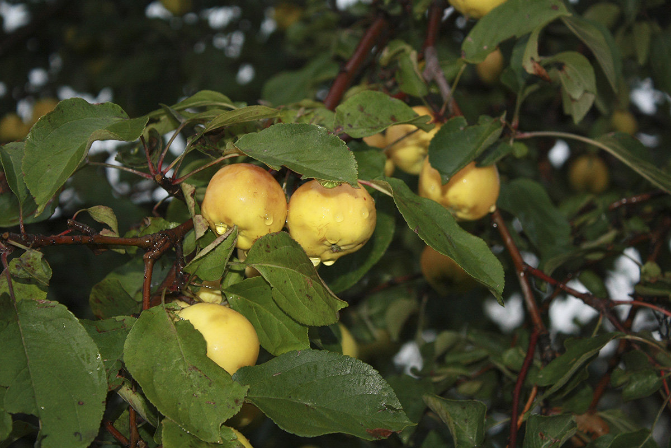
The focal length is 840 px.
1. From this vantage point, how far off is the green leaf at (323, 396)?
14.2 inches.
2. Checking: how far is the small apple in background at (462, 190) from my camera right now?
17.3 inches.
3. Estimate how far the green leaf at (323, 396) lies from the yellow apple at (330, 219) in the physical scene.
3.0 inches.
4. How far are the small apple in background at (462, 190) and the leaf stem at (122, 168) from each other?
6.8 inches.
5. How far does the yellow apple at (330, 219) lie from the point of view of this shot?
14.3 inches.
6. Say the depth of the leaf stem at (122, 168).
15.6 inches.
